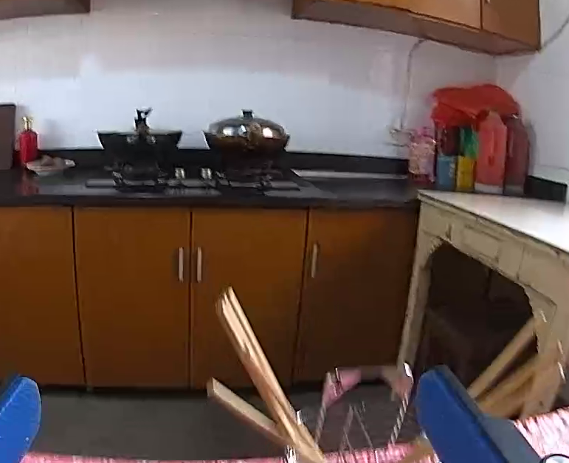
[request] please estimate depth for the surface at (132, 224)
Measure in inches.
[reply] roughly 53.1 inches
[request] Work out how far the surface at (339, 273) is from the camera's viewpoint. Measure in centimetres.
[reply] roughly 155.2 centimetres
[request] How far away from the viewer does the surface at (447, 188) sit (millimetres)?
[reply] roughly 1939 millimetres
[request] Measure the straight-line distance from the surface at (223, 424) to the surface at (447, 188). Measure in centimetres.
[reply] roughly 135.1 centimetres
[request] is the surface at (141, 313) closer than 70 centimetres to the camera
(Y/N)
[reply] N
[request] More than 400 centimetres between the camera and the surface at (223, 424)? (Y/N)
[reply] N
